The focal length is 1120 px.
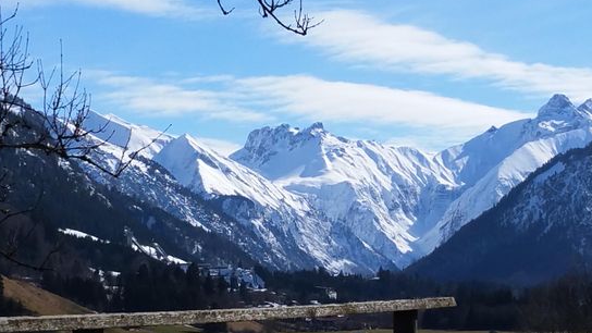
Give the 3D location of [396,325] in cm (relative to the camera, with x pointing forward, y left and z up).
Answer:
(648, -59, -93)

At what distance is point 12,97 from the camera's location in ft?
26.7

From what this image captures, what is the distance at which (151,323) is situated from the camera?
5481 mm

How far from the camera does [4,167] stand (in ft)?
29.3

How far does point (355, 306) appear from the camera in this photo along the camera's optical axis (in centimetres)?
614

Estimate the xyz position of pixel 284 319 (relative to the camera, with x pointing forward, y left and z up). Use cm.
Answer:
(646, 7, -88)

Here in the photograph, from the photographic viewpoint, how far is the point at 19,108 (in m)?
8.70

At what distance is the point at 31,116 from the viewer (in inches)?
335

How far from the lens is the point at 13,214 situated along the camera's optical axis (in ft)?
24.4

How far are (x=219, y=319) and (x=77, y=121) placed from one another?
8.41 ft

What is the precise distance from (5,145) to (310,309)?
2.04 metres

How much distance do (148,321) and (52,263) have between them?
15.3 ft

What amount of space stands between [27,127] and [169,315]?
2601 millimetres

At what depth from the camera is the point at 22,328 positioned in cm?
517

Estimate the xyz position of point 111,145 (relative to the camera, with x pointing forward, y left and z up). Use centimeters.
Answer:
(805, 132, 15)

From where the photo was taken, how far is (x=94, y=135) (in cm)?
863
